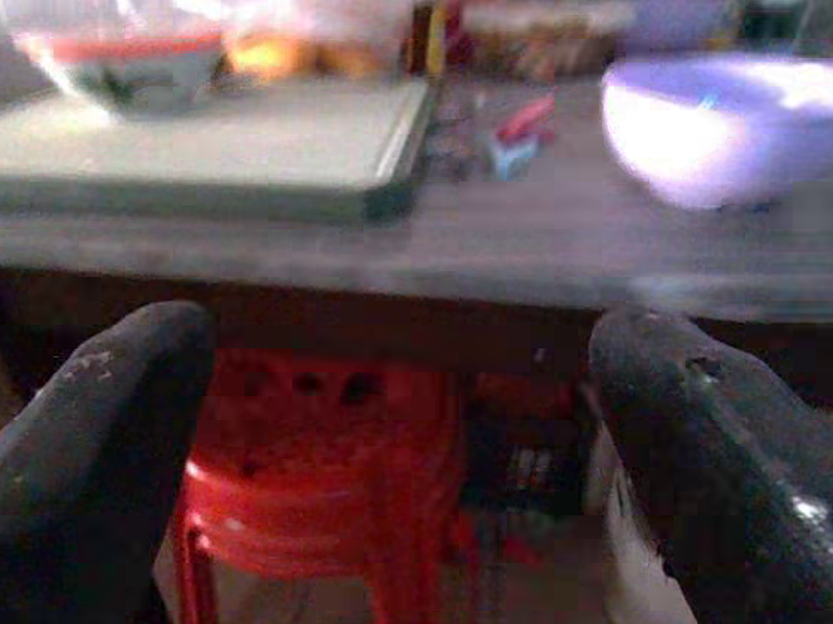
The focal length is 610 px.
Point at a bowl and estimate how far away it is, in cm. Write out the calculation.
Position in the image: (127, 73)
Endpoints: (48, 75), (215, 72)
Span in the image = sqrt((215 - 48)**2 + (75 - 72)**2) = 167 px
Actual span ~ 12.3 cm
Depth = focal length * actual span / span in the image = 610 * 12.3 / 167 = 44.9 cm
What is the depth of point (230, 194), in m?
0.346
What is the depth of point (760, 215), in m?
0.330
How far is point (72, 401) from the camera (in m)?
0.066
